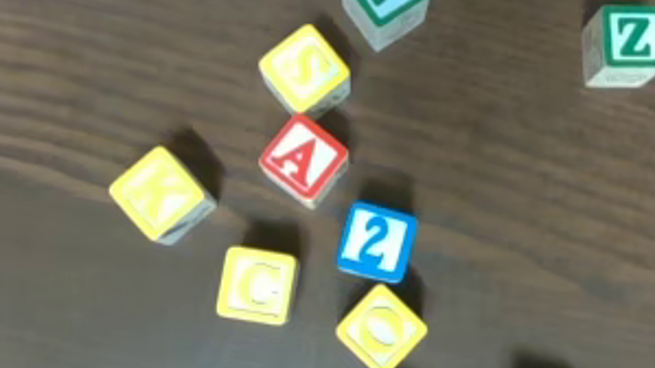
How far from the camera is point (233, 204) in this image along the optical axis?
344 mm

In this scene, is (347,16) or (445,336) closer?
(445,336)

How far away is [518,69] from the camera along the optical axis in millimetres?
351

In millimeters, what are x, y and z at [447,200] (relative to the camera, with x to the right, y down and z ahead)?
(59, 8, 341)

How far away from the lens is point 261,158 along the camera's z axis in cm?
31.7

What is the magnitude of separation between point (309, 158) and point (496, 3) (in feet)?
0.420

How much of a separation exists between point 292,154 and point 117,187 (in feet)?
0.249

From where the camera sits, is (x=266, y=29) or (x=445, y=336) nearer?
(x=445, y=336)

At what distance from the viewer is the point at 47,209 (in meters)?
0.347

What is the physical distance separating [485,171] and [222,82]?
0.134 metres

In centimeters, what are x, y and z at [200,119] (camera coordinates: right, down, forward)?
(-5.9, -3.0, 35.2)

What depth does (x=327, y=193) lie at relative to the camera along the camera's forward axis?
0.344 metres

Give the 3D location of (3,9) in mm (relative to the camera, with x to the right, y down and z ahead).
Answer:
(-152, -82, 364)

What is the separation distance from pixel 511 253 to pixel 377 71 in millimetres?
110

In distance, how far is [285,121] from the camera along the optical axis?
0.350m

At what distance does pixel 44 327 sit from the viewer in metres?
0.338

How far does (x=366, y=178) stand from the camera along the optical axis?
1.129 feet

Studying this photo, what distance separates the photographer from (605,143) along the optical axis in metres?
0.343

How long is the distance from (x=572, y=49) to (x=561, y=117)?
35 millimetres

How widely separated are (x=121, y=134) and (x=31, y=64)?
5.4 cm
